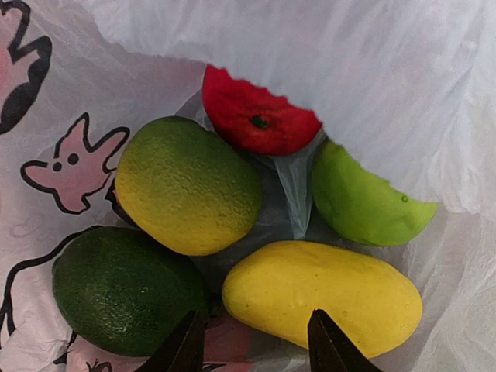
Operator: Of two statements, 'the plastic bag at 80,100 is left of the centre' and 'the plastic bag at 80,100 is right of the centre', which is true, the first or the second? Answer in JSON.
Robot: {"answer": "the first"}
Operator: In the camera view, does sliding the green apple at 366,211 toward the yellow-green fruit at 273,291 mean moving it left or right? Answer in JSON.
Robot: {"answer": "left"}
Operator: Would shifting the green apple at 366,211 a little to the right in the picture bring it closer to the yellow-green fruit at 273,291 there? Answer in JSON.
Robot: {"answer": "no"}
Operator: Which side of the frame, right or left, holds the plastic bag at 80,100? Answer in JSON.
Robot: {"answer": "left"}
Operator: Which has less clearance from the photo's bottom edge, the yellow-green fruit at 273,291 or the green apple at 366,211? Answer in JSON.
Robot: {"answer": "the yellow-green fruit"}
